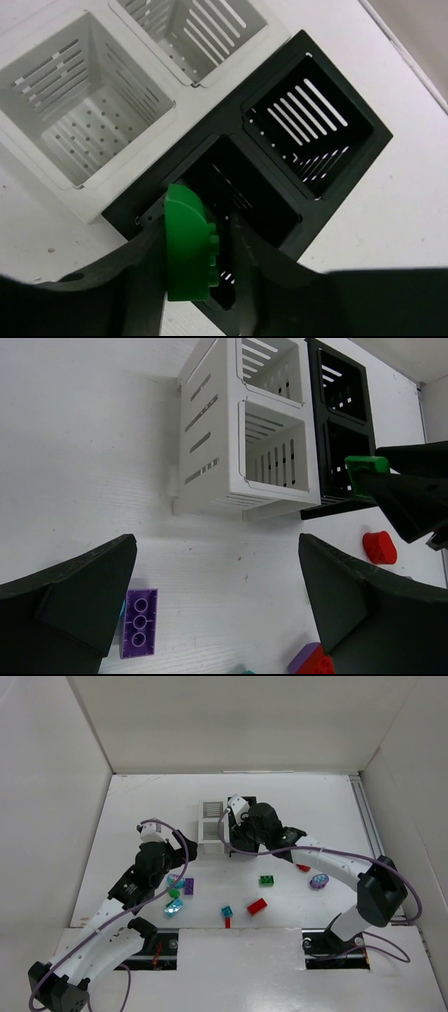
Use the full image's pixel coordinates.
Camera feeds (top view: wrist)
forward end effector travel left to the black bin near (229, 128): 6.5cm
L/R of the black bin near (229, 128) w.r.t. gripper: right
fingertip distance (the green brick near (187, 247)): 2.4cm
